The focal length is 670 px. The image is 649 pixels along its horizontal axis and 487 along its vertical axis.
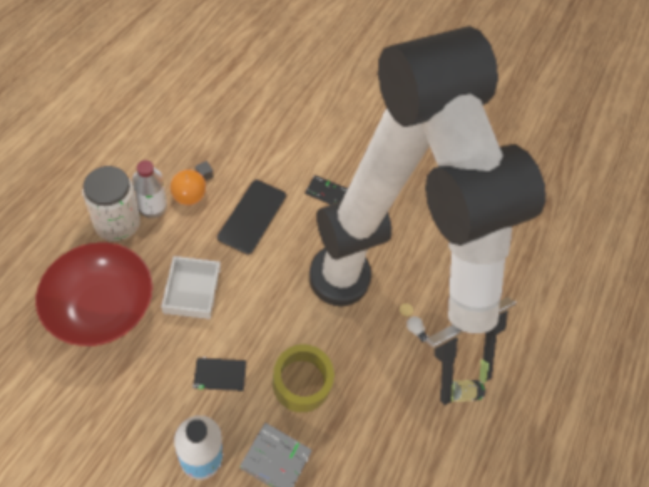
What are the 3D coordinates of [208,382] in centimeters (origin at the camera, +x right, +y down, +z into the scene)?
(-19.5, 23.1, 115.5)

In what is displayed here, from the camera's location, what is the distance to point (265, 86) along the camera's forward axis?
148.9 centimetres

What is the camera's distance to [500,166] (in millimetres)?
702

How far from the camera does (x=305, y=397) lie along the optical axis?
1.112 meters

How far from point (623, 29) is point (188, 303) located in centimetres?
130.9

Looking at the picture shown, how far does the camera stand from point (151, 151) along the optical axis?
1.371 metres

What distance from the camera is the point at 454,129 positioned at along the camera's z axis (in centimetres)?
68.9

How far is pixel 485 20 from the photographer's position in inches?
65.83

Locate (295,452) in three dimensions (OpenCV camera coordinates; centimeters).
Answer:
(-4.6, 32.5, 108.9)

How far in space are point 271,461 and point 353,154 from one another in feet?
2.106

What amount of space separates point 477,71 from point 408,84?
2.86 inches

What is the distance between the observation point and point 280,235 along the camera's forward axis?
1.308 m

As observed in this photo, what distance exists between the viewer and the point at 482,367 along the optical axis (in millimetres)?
902

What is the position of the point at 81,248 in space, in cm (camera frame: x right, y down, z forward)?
(-42.9, 0.7, 119.4)

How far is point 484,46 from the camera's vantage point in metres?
0.679
